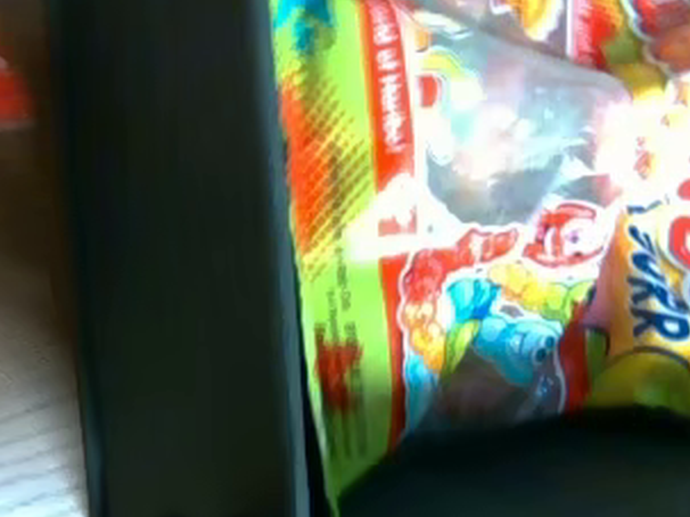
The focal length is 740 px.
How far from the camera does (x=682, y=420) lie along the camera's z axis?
0.210 metres

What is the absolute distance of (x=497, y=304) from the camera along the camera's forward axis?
189 mm

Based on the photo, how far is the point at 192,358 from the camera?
10.2 centimetres

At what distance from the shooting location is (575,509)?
0.161m

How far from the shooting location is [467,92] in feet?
0.581

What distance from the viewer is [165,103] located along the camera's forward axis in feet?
0.346

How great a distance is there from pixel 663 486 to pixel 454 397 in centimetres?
4.7

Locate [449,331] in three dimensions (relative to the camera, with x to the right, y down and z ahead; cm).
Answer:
(2.3, 1.7, 18.0)

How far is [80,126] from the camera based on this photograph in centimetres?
13.6

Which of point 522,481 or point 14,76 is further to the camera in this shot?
point 522,481

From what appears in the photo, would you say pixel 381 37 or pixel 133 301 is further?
pixel 381 37

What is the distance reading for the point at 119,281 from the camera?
0.125 meters

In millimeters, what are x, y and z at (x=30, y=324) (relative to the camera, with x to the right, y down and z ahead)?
(-64, 13, 142)

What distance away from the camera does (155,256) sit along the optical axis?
0.364ft

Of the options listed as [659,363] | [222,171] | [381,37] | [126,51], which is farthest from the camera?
[659,363]

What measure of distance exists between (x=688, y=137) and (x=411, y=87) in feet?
0.261

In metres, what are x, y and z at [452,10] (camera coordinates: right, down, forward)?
(0.023, -0.057, 0.181)

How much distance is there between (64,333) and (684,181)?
0.516 feet

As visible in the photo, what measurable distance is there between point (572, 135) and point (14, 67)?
130 millimetres

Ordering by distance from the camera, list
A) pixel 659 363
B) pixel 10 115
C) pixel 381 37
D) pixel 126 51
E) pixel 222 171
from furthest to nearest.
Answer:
pixel 659 363, pixel 381 37, pixel 10 115, pixel 126 51, pixel 222 171

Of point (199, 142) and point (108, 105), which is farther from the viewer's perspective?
point (108, 105)

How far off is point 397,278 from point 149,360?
6.8 cm
